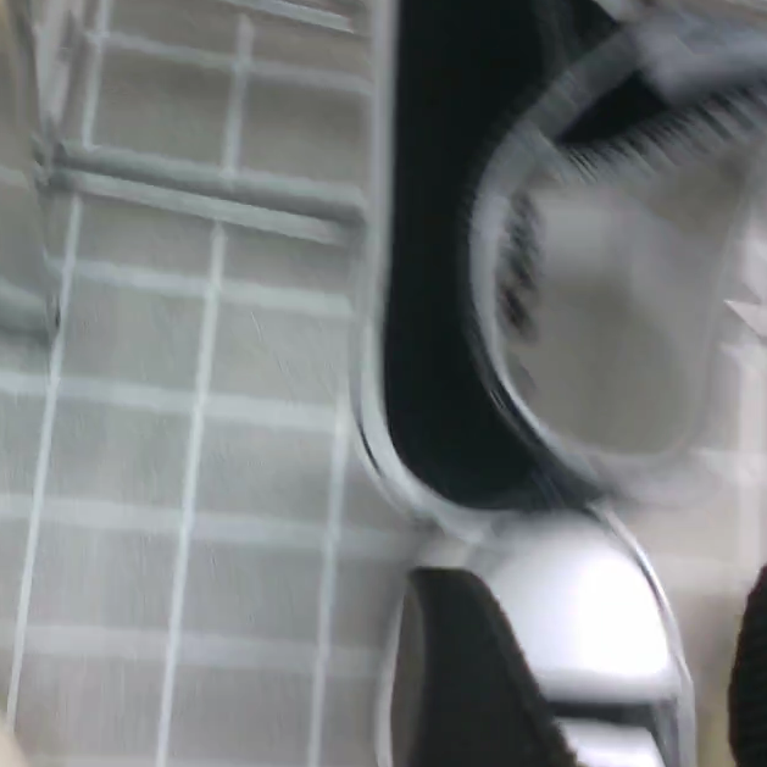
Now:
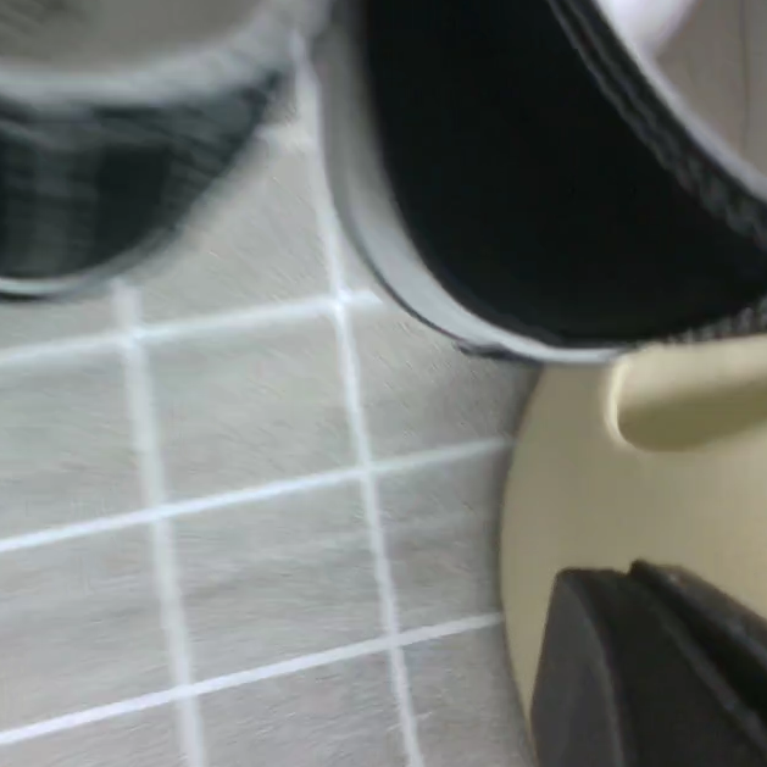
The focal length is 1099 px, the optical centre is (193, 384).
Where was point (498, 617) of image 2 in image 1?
out of view
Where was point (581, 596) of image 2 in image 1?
on the gripper
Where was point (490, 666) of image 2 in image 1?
out of view
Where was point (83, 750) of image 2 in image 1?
out of view
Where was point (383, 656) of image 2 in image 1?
out of view
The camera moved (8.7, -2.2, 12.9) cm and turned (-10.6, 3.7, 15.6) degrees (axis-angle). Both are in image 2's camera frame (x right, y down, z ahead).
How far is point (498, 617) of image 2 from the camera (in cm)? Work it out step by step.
Match in image 1: out of view, so can't triangulate
Depth by eye: about 25.1 cm
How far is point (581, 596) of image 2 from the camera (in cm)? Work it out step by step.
Match in image 1: it moves with the camera, so can't triangulate
Depth by eye: about 10.8 cm
